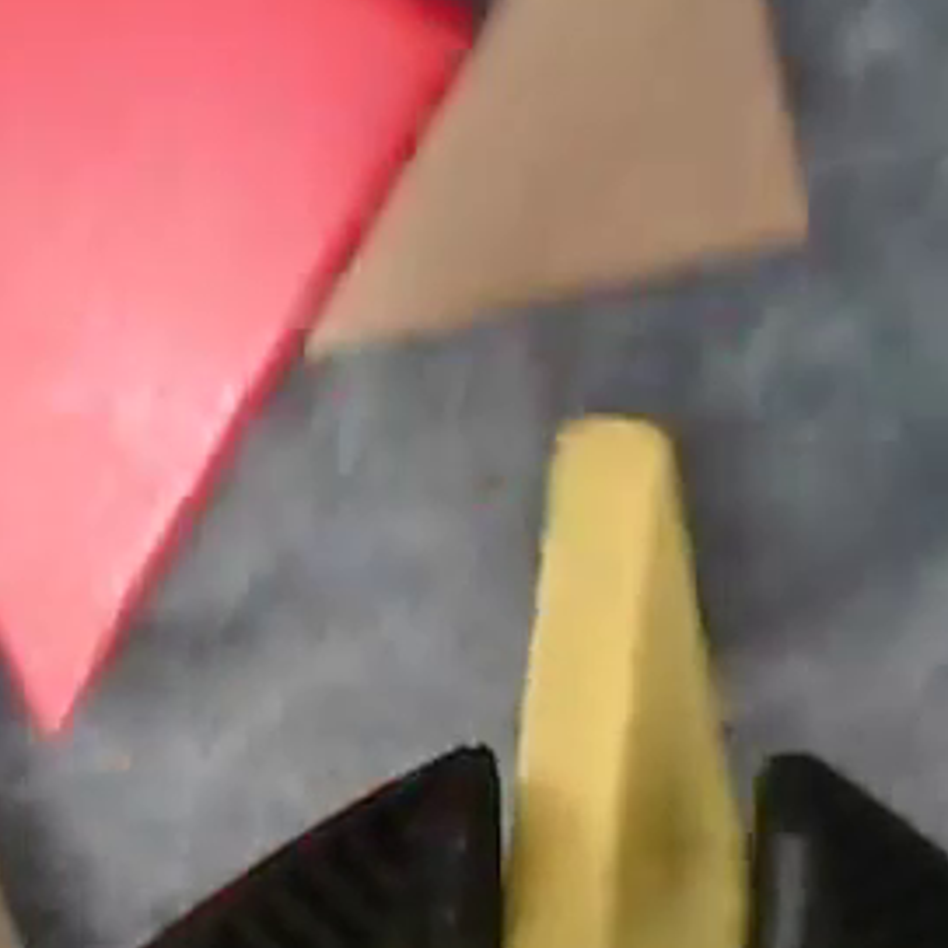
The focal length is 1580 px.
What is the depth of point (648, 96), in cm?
10.6
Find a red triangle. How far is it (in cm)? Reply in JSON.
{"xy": [29, 173], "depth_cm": 10.8}
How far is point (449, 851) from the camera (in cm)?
11.2
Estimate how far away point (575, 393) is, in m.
0.12
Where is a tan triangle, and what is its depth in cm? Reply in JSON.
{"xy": [585, 134], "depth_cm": 10.8}
